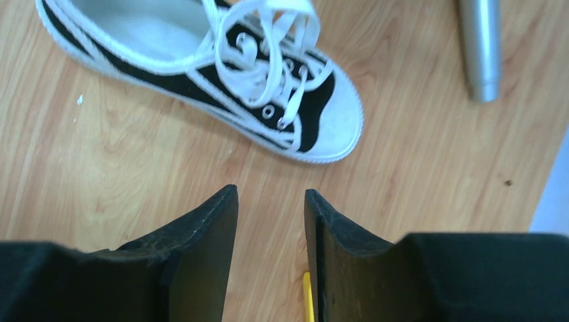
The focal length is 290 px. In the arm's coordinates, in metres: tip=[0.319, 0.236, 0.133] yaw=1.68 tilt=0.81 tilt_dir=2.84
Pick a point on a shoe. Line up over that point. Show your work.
Shoe: pixel (186, 39)
Going straight down, the gripper lands at: (225, 161)
Error right in the picture: about -0.030 m
Error up in the picture: about 0.093 m
Picture right, in the arm's axes = (cos(yaw), sin(yaw)) = (cos(1.68), sin(1.68)) = (-0.109, 0.994)
Picture up, in the arm's axes = (-sin(yaw), cos(yaw)) = (-0.994, -0.109)
Move = error right * picture right + error up * picture up = -0.030 * (-0.109, 0.994) + 0.093 * (-0.994, -0.109) = (-0.089, -0.040) m
New position = tip + move = (0.319, 0.236) + (-0.089, -0.040) = (0.230, 0.196) m
Length of the move = sqrt((-0.089)^2 + (-0.040)^2) = 0.098 m
Lined up before the move (within 0.02 m)? 0.098 >= 0.02, so no
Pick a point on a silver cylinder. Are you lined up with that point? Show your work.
Silver cylinder: pixel (486, 54)
Going straight down, the gripper lands at: (225, 161)
Error right in the picture: about 0.273 m
Error up in the picture: about 0.103 m
Picture right, in the arm's axes = (cos(yaw), sin(yaw)) = (cos(1.68), sin(1.68)) = (-0.109, 0.994)
Picture up, in the arm's axes = (-sin(yaw), cos(yaw)) = (-0.994, -0.109)
Move = error right * picture right + error up * picture up = 0.273 * (-0.109, 0.994) + 0.103 * (-0.994, -0.109) = (-0.132, 0.260) m
New position = tip + move = (0.319, 0.236) + (-0.132, 0.260) = (0.187, 0.496) m
Length of the move = sqrt((-0.132)^2 + 0.260^2) = 0.292 m
Lined up (within 0.02 m)? 0.292 >= 0.02, so no
